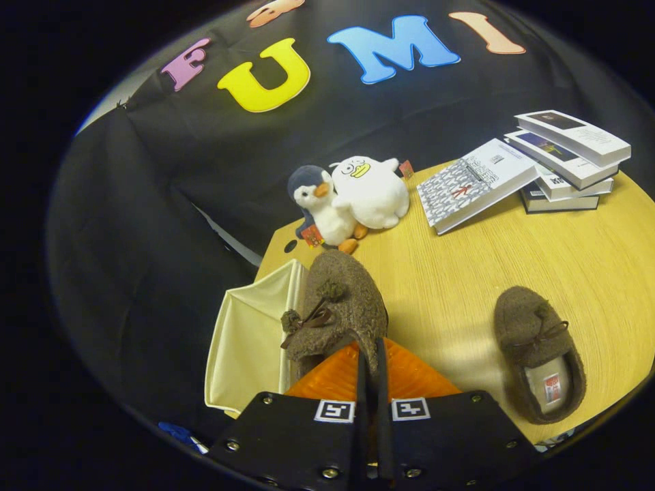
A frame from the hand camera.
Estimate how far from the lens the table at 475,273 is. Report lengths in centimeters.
Approx. 30.3 cm
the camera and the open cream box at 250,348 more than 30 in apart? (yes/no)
No
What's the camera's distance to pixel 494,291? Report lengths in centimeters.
Approx. 26.3 cm
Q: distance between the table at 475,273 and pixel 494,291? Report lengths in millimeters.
Approx. 51 mm
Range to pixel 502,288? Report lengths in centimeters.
Approx. 25.7 cm
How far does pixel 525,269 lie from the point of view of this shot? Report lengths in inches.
Approx. 9.5 in
